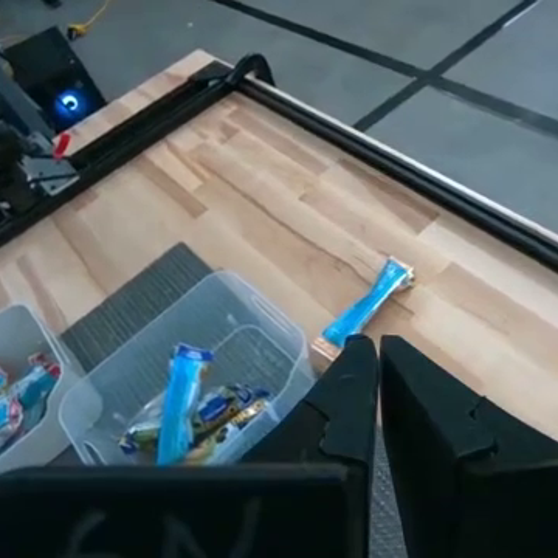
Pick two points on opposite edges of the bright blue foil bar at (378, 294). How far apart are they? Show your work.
Physical size ≈ 11.2 cm
Edge pixels: (334, 345), (405, 265)
Size in the image = sqrt((405 - 334)^2 + (345 - 265)^2) = 107 px
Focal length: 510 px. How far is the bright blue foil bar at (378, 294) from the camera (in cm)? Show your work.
Depth = focal length * physical size / size in the image = 510 * 11.2 / 107 = 53.4 cm
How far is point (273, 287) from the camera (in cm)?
57.0
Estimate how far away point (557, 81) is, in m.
2.03
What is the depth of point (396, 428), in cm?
8.9
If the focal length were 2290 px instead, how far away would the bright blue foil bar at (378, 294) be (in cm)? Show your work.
Depth = focal length * physical size / size in the image = 2290 * 11.2 / 107 = 239.7 cm
